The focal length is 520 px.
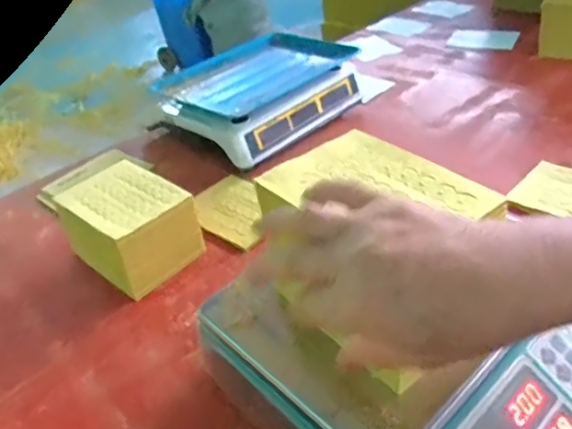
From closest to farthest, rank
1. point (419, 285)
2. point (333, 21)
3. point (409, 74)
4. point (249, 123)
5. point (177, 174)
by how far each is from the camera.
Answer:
point (419, 285), point (249, 123), point (177, 174), point (409, 74), point (333, 21)

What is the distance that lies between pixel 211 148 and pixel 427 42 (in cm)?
63.1

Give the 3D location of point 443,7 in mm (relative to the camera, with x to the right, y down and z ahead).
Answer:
(418, -547, 1377)

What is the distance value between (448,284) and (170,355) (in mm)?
400

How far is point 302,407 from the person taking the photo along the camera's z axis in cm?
39.5

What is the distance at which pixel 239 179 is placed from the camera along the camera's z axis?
0.815m

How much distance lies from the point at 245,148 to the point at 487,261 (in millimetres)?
601

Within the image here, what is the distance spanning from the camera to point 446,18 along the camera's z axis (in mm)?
1305

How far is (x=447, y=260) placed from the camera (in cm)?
24.8

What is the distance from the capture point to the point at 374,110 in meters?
0.961

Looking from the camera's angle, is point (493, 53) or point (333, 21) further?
point (333, 21)

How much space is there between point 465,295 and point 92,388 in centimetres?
44.1

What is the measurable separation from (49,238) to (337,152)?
524 millimetres

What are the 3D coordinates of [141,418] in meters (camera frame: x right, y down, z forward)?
(-0.143, 0.202, 0.514)

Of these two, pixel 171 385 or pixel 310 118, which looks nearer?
pixel 171 385

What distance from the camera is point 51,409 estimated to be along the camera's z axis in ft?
1.746

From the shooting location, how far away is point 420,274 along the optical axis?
24.7cm

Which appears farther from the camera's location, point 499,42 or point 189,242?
point 499,42

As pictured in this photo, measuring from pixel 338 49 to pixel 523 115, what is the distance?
0.346 meters

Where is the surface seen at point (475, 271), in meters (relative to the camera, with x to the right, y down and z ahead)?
(0.089, 0.027, 0.244)

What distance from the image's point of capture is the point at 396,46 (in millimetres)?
1206

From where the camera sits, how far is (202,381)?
1.761ft

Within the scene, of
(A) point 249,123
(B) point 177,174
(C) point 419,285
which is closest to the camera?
(C) point 419,285
